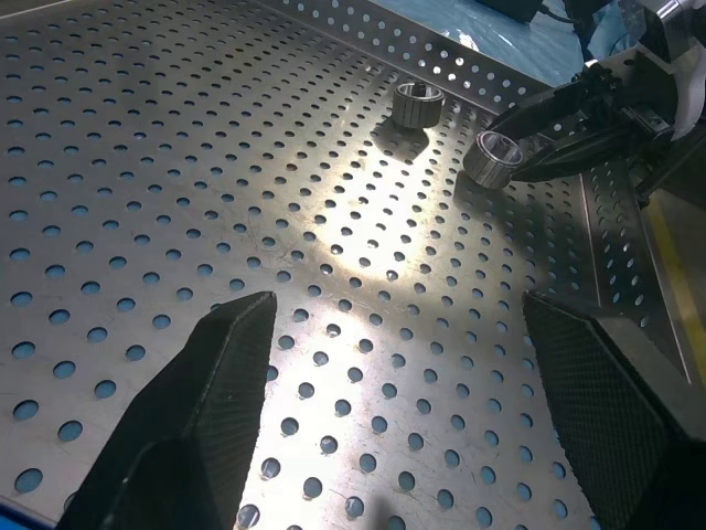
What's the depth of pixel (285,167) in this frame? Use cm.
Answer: 25.4 cm
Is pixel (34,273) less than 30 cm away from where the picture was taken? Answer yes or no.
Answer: yes
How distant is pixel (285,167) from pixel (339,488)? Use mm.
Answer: 175 mm
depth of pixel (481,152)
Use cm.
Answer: 29.1 cm
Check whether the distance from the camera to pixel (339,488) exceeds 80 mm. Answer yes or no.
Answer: yes
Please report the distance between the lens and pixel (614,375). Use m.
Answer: 0.069 m
